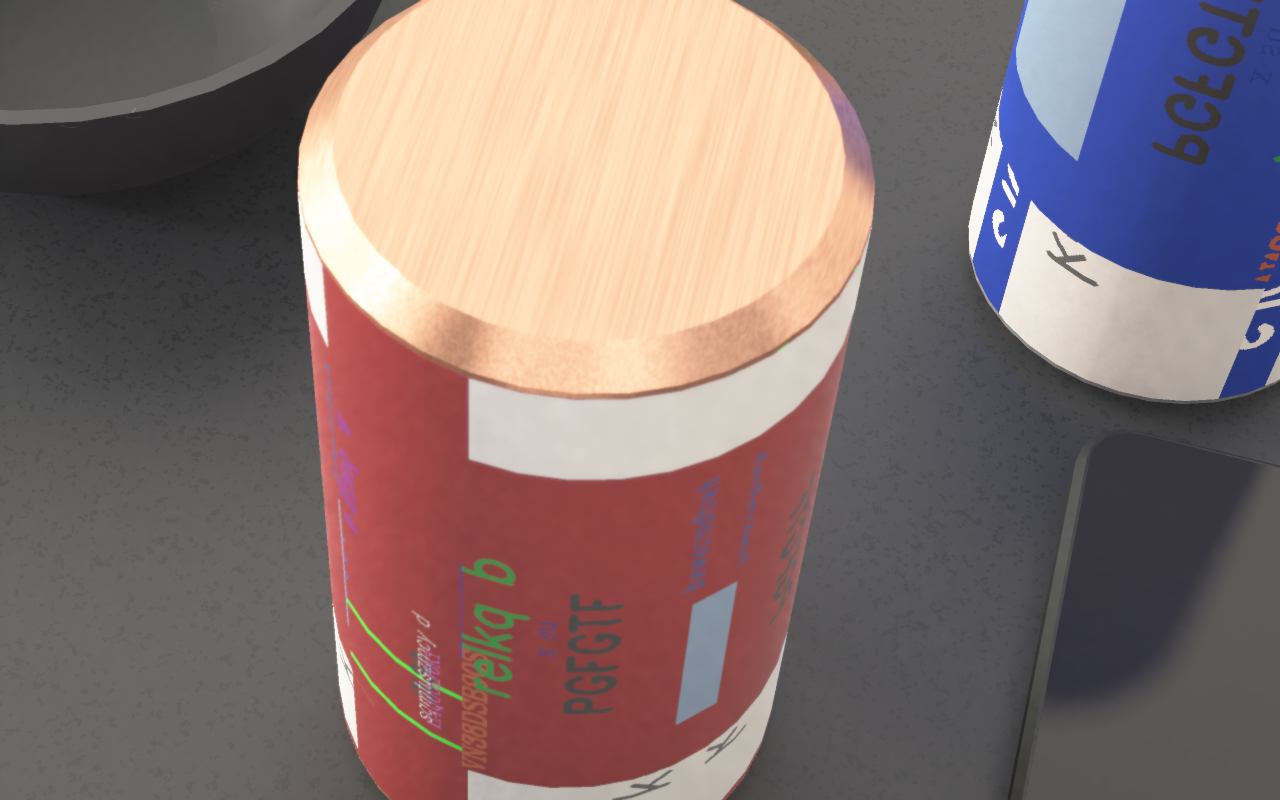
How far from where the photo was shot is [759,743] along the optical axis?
1.148ft

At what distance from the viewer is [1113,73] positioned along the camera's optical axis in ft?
1.151

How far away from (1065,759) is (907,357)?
0.277 ft

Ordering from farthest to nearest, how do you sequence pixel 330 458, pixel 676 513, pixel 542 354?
pixel 330 458 > pixel 676 513 > pixel 542 354

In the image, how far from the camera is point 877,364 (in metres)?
0.405

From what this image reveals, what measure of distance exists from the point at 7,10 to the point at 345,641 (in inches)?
6.81

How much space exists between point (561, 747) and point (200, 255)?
0.459 ft

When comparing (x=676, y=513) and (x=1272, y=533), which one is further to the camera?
(x=1272, y=533)

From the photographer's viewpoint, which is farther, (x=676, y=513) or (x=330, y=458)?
(x=330, y=458)

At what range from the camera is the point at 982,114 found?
443mm

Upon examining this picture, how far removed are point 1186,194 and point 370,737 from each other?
0.148 metres

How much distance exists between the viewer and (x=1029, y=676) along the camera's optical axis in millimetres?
369

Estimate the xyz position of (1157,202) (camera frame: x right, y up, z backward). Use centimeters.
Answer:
(8.0, 3.1, -36.2)

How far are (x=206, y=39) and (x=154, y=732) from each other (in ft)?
0.473

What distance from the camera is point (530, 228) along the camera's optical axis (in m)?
0.257

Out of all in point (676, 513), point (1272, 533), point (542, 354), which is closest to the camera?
point (542, 354)

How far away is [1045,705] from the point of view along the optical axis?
35.6 centimetres

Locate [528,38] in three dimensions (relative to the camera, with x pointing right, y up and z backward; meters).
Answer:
(-0.013, 0.042, -0.275)

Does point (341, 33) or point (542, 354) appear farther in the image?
point (341, 33)

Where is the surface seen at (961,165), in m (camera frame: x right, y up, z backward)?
(0.060, 0.043, -0.434)

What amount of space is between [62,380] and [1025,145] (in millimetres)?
164

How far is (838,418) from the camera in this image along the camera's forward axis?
1.303 ft

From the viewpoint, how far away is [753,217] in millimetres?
260
